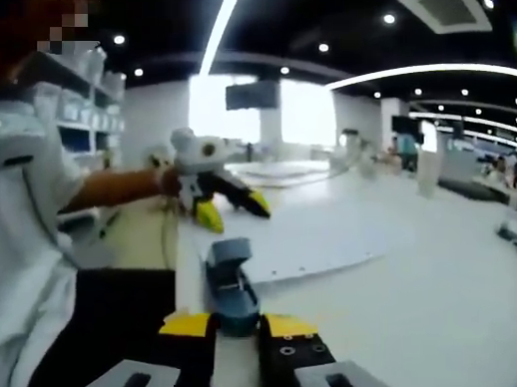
Could you tell me the width of the blue hole punch at (232, 292)?
(1) 0.012 meters
(2) 0.026 meters
(3) 0.005 meters
Answer:
(2)
How far would I have to move to get from the blue hole punch at (232, 292) to the paper at (326, 235) in a straight line?
(1) 0.166 meters
(2) 0.266 meters
Answer:
(1)
Depth of the blue hole punch at (232, 292) from the viewer?
(1) 0.123 meters
(2) 0.250 meters
Answer:
(1)
